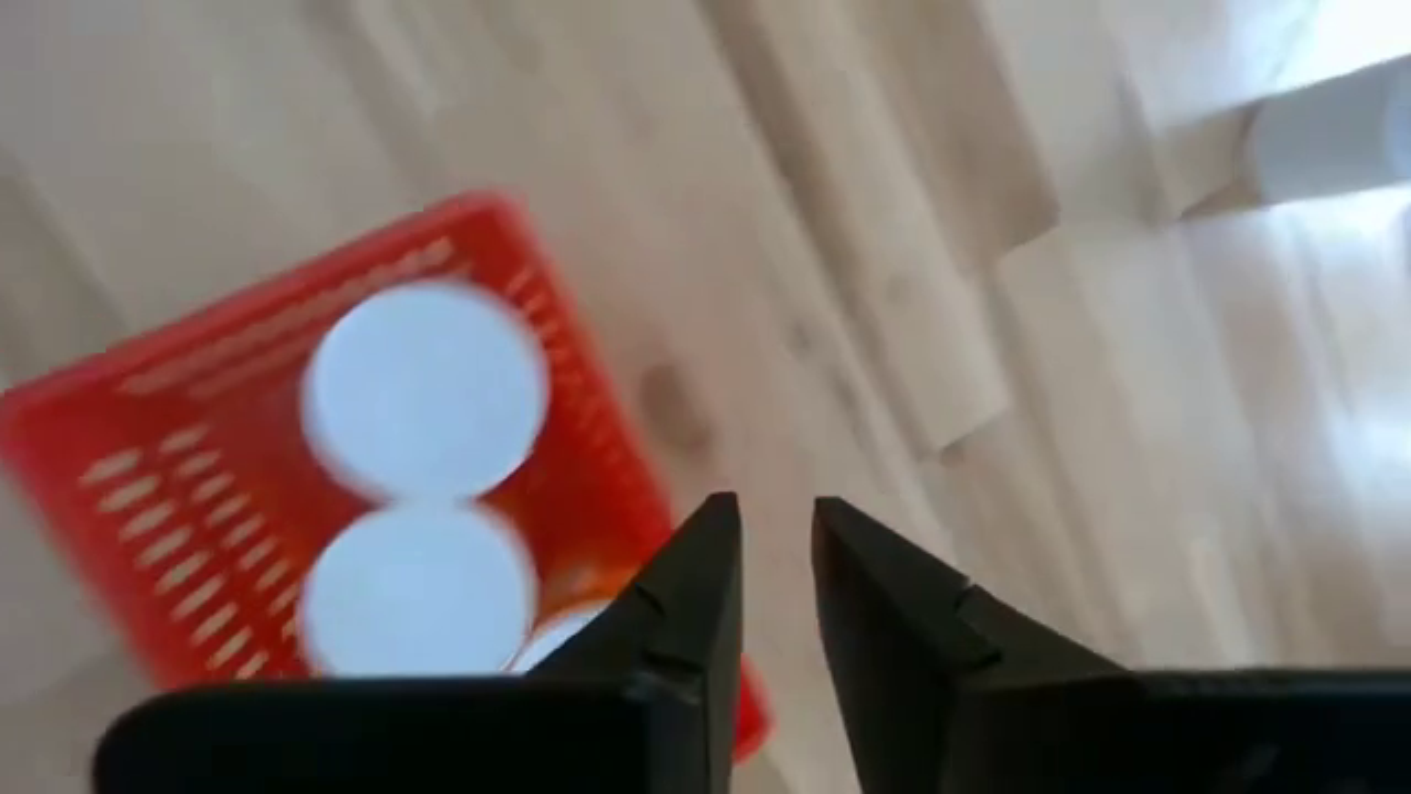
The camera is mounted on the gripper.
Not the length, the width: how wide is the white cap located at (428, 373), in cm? 4.7 cm.
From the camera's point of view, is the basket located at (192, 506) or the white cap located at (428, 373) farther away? The basket.
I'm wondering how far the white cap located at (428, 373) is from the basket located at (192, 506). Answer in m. 0.082 m.
